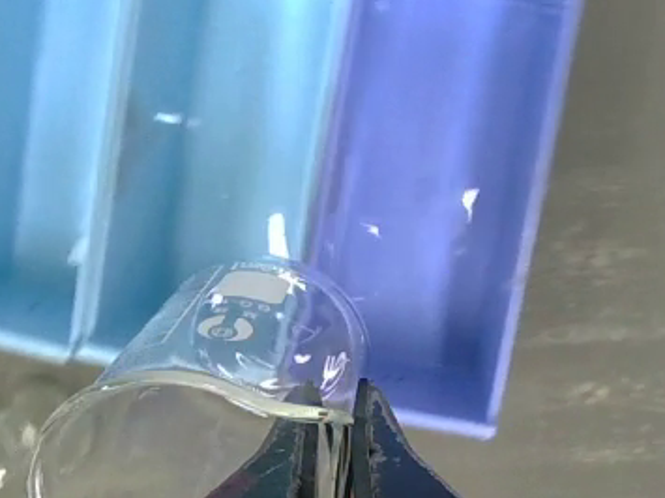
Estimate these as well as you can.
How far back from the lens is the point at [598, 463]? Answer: 0.319 m
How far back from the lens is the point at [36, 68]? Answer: 0.338 m
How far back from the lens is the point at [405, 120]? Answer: 0.319 m
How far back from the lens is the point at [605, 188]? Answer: 0.312 m
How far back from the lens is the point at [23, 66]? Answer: 0.330 m
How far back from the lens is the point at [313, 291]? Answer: 0.173 m
